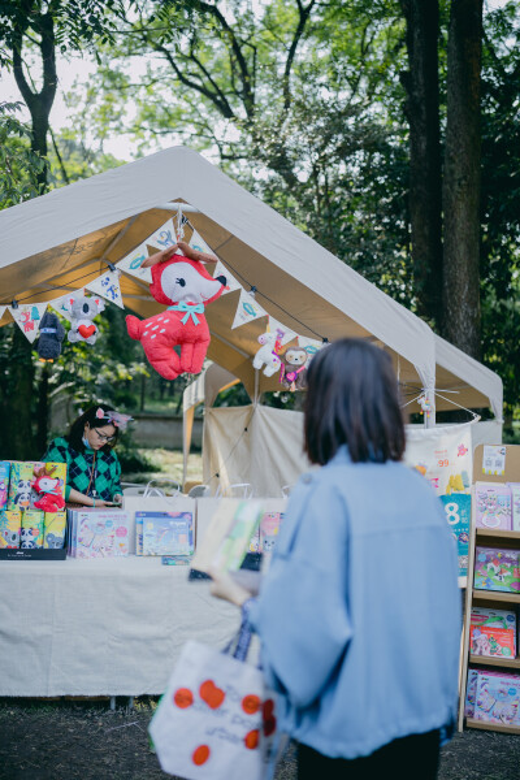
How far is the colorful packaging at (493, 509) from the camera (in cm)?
381.6
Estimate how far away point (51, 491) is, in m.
3.615
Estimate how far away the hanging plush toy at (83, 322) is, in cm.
390.0
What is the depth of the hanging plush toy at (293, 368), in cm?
420.7
